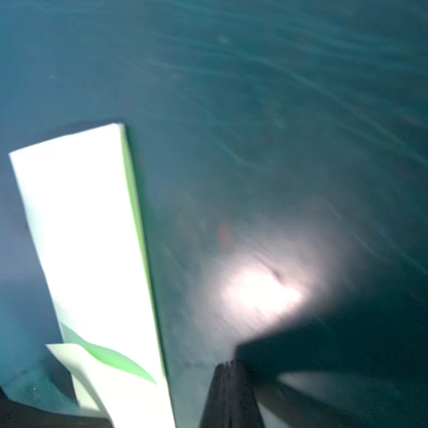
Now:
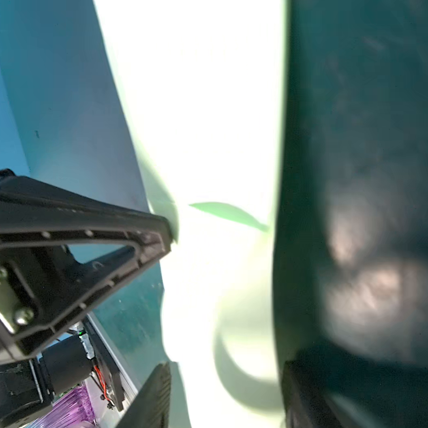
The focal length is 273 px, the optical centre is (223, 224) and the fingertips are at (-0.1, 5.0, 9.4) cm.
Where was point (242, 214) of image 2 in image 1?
[134, 365]
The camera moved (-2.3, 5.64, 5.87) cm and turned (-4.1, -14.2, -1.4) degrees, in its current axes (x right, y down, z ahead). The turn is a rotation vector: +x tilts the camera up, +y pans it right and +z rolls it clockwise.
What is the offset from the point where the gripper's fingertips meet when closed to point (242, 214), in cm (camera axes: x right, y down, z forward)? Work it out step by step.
Match in image 1: (134, 365)
Lens distortion: small, but non-square pixels can throw off triangulation
Depth by eye: about 9.0 cm
Right of the camera = (x - centre x) * depth / focal length = (242 - 223) * 9.0 / 273 = 0.6 cm
Down from the camera = (y - centre y) * depth / focal length = (214 - 224) * 9.0 / 273 = -0.3 cm
Offset = (right, down, depth) - fingertips = (0.6, -0.3, 9.0) - (-0.1, 5.0, 9.4) = (0.7, -5.3, -0.4) cm
If I closed now, would that point be between the fingertips? no
